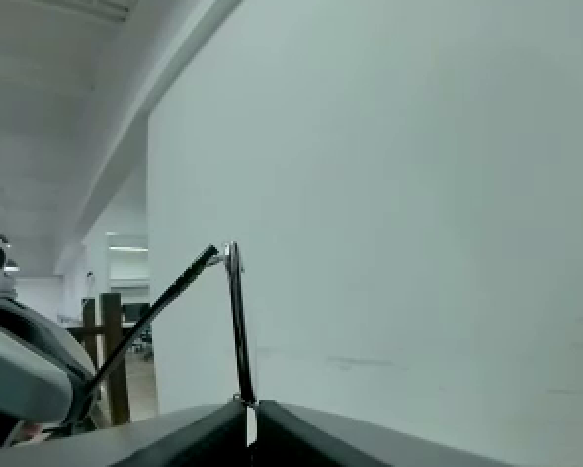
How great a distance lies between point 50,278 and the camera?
4137 mm

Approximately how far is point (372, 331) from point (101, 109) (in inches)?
110.69

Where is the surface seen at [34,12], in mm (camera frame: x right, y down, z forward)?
(-2069, -1934, 1668)

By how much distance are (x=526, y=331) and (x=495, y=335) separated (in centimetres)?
4.4

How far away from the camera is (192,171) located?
1002mm

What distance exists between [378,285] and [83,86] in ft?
12.003

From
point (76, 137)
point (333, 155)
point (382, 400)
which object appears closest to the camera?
point (382, 400)

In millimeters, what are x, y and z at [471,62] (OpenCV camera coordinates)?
(289, -272, 417)

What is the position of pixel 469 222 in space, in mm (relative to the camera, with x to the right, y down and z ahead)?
(261, -19, 415)

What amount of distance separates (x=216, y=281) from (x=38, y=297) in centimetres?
518.7

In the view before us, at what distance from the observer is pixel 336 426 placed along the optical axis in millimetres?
83

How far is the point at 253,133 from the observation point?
77.5 centimetres

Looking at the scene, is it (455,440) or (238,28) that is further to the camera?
(238,28)

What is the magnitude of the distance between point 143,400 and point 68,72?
3796 millimetres

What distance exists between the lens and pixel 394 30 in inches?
20.11

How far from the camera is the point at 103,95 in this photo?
7.393 ft

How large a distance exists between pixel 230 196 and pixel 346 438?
793 mm

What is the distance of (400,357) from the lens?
462 mm

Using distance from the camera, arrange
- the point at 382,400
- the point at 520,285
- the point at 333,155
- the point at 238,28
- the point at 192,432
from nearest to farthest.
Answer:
the point at 192,432 → the point at 520,285 → the point at 382,400 → the point at 333,155 → the point at 238,28

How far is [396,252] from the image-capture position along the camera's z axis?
19.35 inches

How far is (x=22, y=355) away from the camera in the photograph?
0.286 ft

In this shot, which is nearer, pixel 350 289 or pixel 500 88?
pixel 500 88
